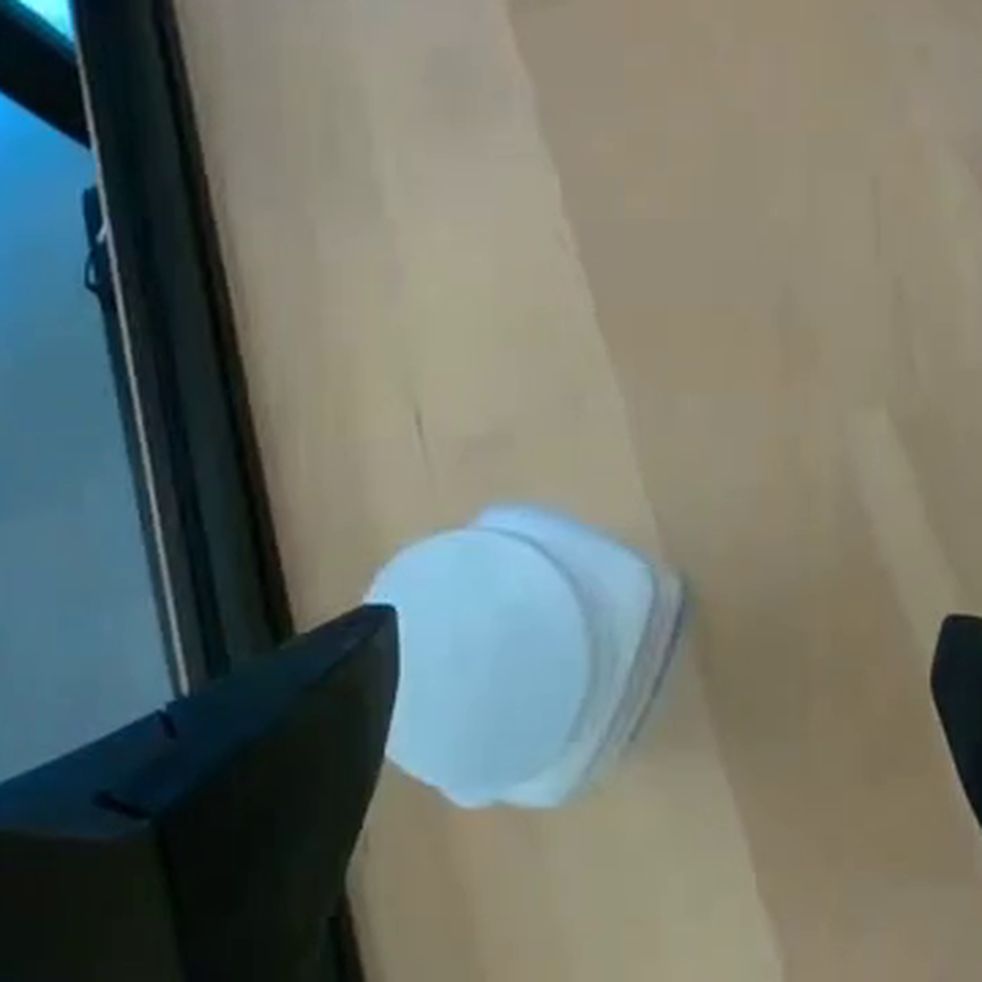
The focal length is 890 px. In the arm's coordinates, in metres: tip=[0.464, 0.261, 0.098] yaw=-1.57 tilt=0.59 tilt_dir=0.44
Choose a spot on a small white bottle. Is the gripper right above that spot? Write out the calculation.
Small white bottle: at (519, 664)
Where the gripper would land: (752, 657)
Gap right in the image ~ -0.025 m
Gap up in the image ~ -0.001 m
Image right, in the arm's axes = (cos(yaw), sin(yaw)) = (cos(-1.57), sin(-1.57)) = (0.001, -1.000)
Image up, in the arm's axes = (-sin(yaw), cos(yaw)) = (1.000, 0.001)
Move = gap right * image right + gap up * image up = -0.025 * (0.001, -1.000) + (-0.001) * (1.000, 0.001) = (-0.001, 0.025) m
Goal = tip + move = (0.464, 0.261) + (-0.001, 0.025) = (0.463, 0.286) m
Distance to move = sqrt((-0.001)**2 + 0.025**2) = 0.025 m
Lined up (within 0.02 m)? 0.025 >= 0.02, so no
